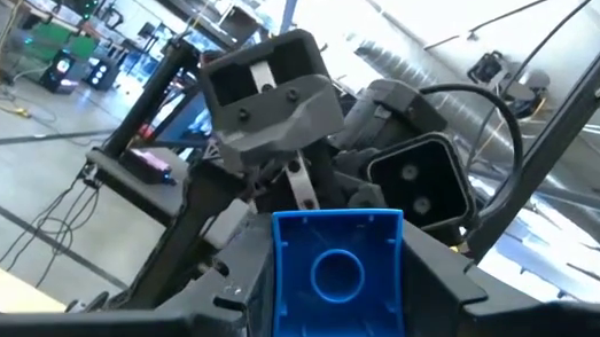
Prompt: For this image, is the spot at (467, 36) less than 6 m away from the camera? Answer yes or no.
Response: yes

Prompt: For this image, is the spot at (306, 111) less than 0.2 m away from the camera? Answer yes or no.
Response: yes

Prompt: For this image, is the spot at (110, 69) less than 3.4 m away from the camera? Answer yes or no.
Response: no

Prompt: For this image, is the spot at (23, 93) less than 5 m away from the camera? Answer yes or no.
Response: yes

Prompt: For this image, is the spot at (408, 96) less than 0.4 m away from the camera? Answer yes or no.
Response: yes

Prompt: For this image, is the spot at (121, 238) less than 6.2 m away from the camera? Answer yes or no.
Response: yes

